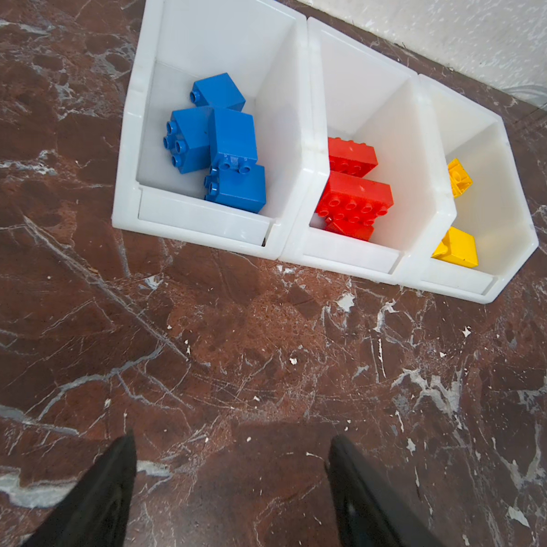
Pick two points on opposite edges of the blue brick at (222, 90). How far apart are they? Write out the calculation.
Real span ≈ 4.4 cm
Edge pixels: (192, 87), (240, 93)
Span in the image = √((240 - 192)² + (93 - 87)²) = 48 px
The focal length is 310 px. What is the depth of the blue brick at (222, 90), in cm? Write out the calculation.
Depth = focal length × real span / span in the image = 310 × 4.4 / 48 = 28.4 cm
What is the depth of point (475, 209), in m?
0.334
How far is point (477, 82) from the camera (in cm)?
52.2
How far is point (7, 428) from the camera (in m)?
0.173
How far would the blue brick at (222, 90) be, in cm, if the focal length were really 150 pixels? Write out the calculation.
Depth = focal length × real span / span in the image = 150 × 4.4 / 48 = 13.8 cm
